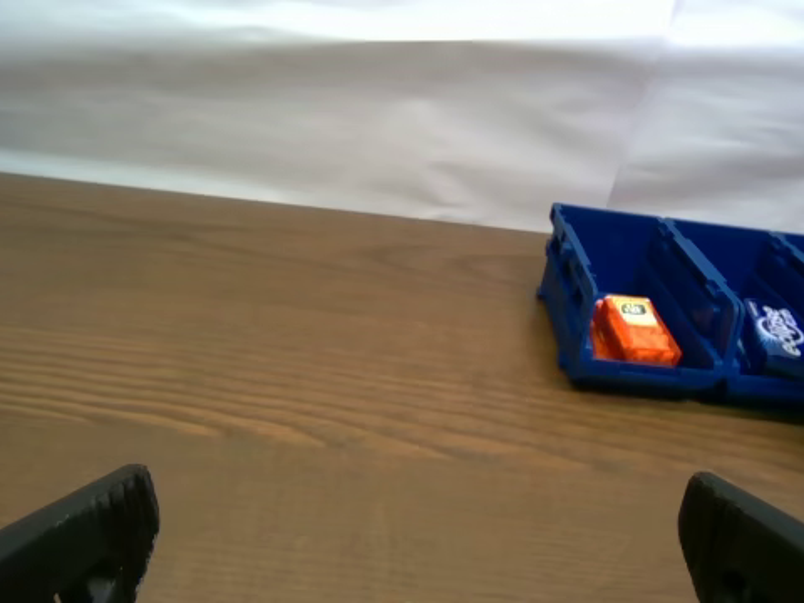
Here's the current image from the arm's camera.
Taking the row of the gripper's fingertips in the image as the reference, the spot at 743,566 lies below it.
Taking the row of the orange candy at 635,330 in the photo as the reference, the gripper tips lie below it.
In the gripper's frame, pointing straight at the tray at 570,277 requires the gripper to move down.
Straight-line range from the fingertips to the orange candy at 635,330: 32 centimeters.
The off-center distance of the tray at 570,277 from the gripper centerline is 10 centimeters right.
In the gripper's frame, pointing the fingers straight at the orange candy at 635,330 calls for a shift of 14 centimeters right and 11 centimeters down.
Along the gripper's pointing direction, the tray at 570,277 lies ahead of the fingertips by 31 centimeters.
